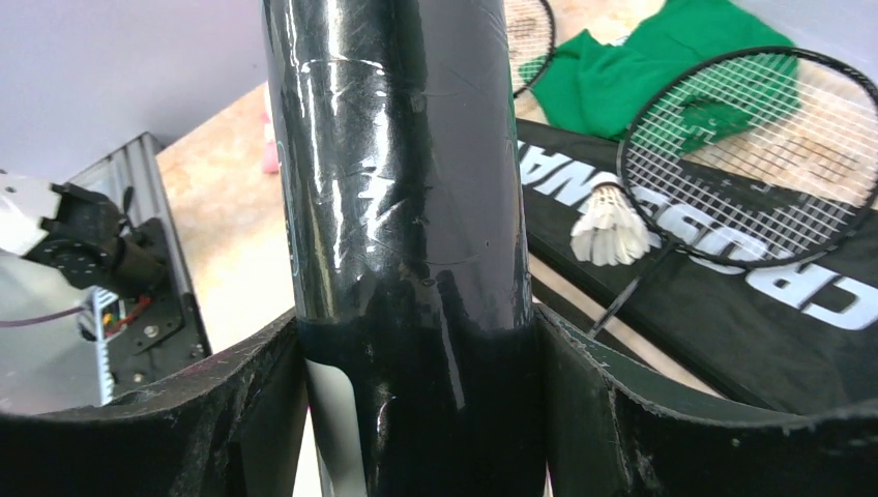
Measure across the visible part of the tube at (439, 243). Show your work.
Actual size ≈ 5.7 cm
Endpoints: (291, 259), (524, 235)
Size in pixels = √((524 - 291)² + (259 - 235)²) = 234 px
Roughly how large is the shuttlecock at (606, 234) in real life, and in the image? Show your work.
Actual size ≈ 6.8 cm
Endpoints: (586, 202), (626, 265)
Size in pixels = √((626 - 586)² + (265 - 202)²) = 75 px
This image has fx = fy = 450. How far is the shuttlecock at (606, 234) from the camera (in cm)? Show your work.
Distance from the camera = focal length · actual size / size in pixels = 450 · 6.8 / 75 = 40.8 cm
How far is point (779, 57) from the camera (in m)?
0.429
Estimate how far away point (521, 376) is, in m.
0.108
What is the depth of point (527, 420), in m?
0.109
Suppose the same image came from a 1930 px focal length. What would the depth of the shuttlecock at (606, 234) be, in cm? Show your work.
Distance from the camera = focal length · actual size / size in pixels = 1930 · 6.8 / 75 = 175.0 cm
